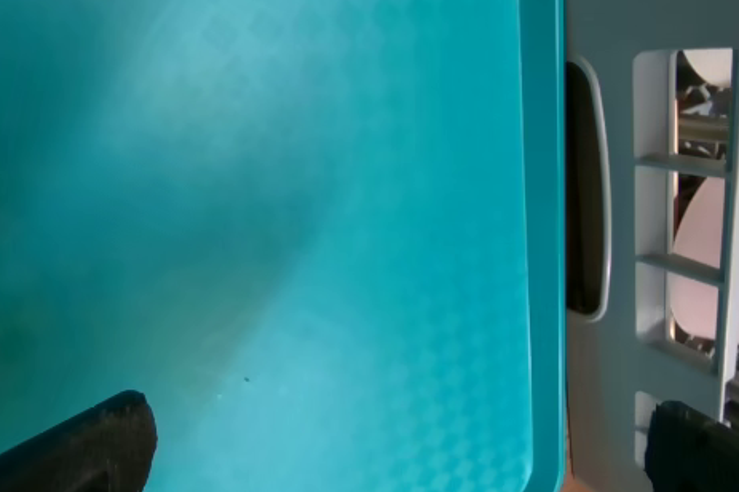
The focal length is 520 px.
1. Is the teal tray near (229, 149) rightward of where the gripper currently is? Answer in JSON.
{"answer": false}
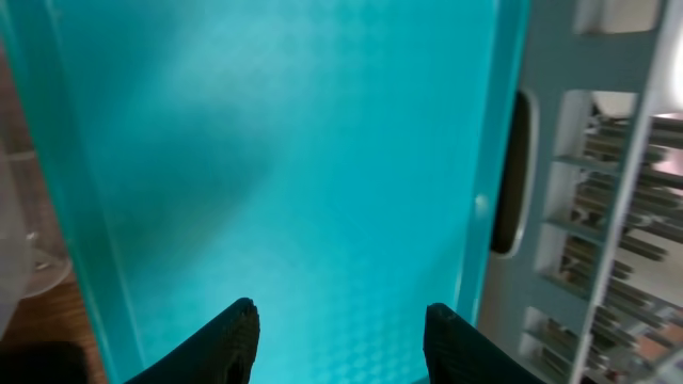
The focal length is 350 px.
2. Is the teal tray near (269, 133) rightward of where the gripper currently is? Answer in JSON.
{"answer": false}
